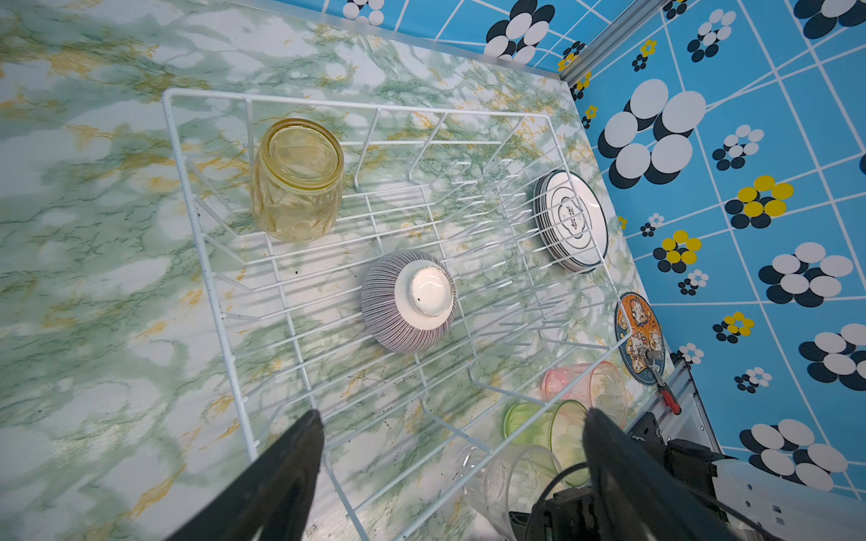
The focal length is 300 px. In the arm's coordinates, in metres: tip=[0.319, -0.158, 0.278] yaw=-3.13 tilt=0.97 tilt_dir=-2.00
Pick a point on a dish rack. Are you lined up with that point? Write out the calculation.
Dish rack: pixel (443, 170)
Where the gripper would land if it went straight down: (307, 394)
Gap right in the picture ~ 0.150 m
Gap up in the picture ~ 0.298 m
Picture right, in the arm's axes = (cos(yaw), sin(yaw)) = (cos(-3.13), sin(-3.13)) = (-1.000, -0.012)
Picture up, in the arm's axes = (-sin(yaw), cos(yaw)) = (0.012, -1.000)
Move = gap right * picture right + gap up * picture up = 0.150 * (-1.000, -0.012) + 0.298 * (0.012, -1.000) = (-0.146, -0.300) m
Goal = tip + move = (0.319, -0.158) + (-0.146, -0.300) = (0.173, -0.458) m
Distance to move = sqrt((-0.146)**2 + (-0.300)**2) = 0.334 m
Lined up (within 0.02 m)? 0.334 >= 0.02, so no
